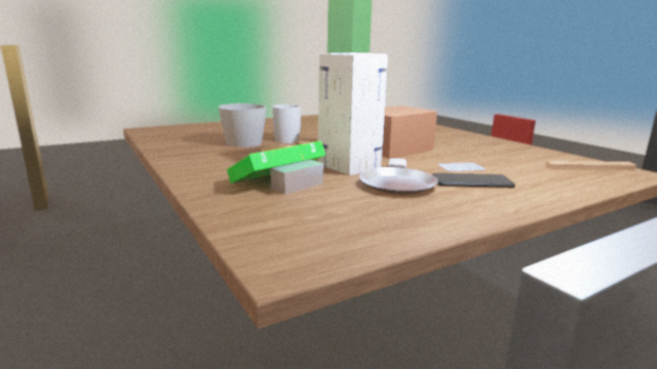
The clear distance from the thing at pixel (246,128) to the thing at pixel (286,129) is 2.1 cm.
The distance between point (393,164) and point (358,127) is 11.7 cm.
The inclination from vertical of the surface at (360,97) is 0°.
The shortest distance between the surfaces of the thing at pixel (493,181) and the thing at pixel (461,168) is 3.9 cm.
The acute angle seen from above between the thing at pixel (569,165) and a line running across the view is 1°.
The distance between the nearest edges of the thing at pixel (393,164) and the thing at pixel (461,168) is 7.7 cm.
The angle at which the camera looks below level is 18°.
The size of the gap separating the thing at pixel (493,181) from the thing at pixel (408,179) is 0.9 cm.
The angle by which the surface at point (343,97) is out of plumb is 0°.
